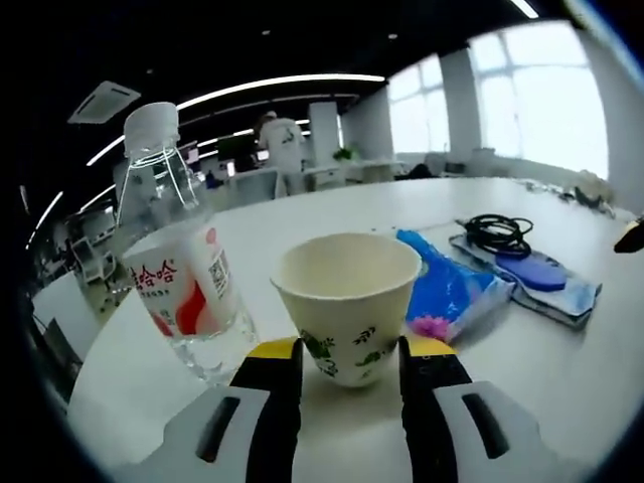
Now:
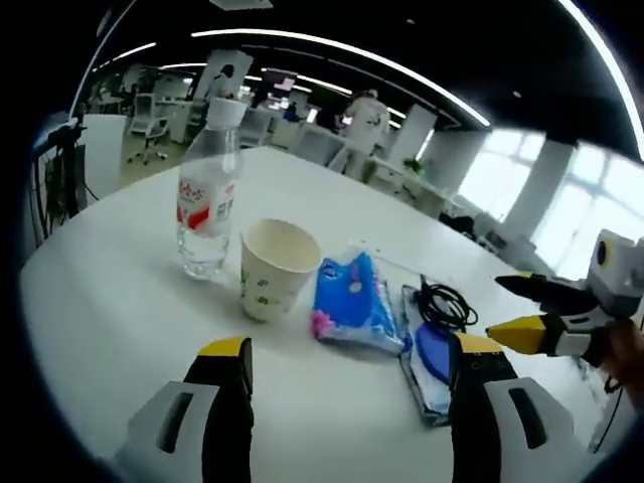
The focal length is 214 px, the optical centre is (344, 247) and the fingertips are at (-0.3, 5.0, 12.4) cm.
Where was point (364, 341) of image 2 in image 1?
[486, 311]
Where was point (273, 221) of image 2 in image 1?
[301, 246]
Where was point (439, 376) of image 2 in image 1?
[553, 288]
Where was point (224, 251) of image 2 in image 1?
[255, 335]
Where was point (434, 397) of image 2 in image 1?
[569, 305]
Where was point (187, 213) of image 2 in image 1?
[171, 314]
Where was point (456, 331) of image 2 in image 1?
[522, 244]
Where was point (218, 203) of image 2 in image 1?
[208, 266]
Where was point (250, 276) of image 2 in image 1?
[334, 339]
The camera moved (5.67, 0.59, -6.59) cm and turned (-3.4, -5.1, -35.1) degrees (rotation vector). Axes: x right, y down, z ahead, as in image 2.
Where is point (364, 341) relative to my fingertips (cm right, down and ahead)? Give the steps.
Same point in image 1: (486, 311)
Lens distortion: too large to triangulate
Depth by eye ≈ 19.6 cm
Right of the camera ≈ 1.9 cm
Down from the camera ≈ 9.3 cm
From the fingertips = (right, down, depth) - fingertips = (1.9, 9.3, 19.6) - (-0.3, 5.0, 12.4) = (2.2, 4.3, 7.2) cm
Is that point where the fingertips would close? no
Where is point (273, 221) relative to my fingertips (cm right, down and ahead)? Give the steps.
Same point in image 1: (301, 246)
Lens distortion: small
Without the rotation = (301, 246) rotated by (3.4, 5.1, 35.1) degrees = (331, 215)
Disparity in x = 331 - 273 = 58 px
Pixels from centre = 331 - 344 = -13 px
Depth = (focal length × move right - pixels from centre × move ahead) / disparity = (214 × 5.67 - (-13) × (-6.59)) / 58 = (1213.38 - 85.67) / 58 = 1127.71 / 58 = 19.4 cm
Right of the camera ≈ -6.7 cm
Down from the camera ≈ -2.4 cm
From the fingertips = (right, down, depth) - fingertips = (-6.7, -2.4, 19.4) - (-0.3, 5.0, 12.4) = (-6.4, -7.4, 7.0) cm
Is that point where the fingertips would close? no
